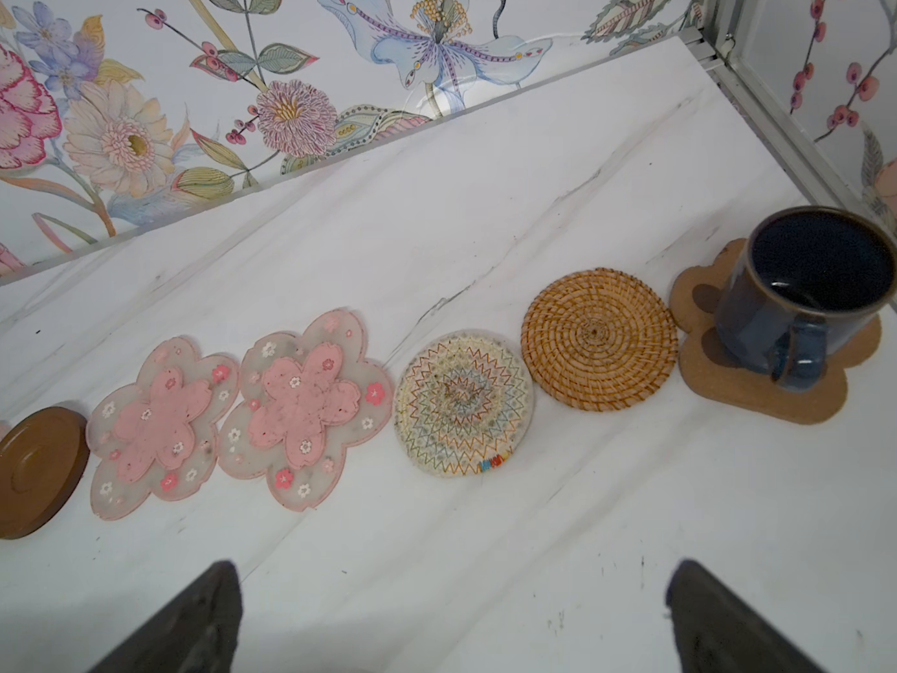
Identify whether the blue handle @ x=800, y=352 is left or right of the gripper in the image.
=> Right
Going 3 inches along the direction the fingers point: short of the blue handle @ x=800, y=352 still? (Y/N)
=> Y
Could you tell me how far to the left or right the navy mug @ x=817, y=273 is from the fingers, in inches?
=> Right by 8.3 inches
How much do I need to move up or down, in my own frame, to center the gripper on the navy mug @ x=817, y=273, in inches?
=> Up by 0.3 inches
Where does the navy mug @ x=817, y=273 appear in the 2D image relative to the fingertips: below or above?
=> Above
